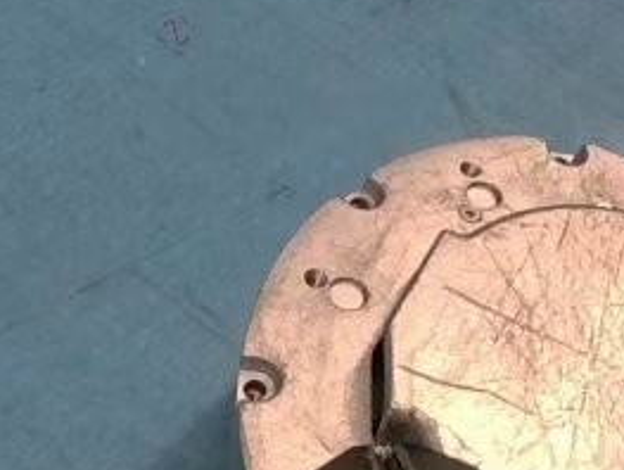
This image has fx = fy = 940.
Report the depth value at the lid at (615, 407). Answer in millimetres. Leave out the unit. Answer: 108
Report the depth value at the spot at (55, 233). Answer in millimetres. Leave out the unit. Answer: 168
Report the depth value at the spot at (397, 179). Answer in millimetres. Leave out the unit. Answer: 132
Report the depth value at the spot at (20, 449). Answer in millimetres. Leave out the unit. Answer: 142
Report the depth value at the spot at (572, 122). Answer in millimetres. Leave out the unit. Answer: 208
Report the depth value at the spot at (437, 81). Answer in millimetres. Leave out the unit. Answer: 207
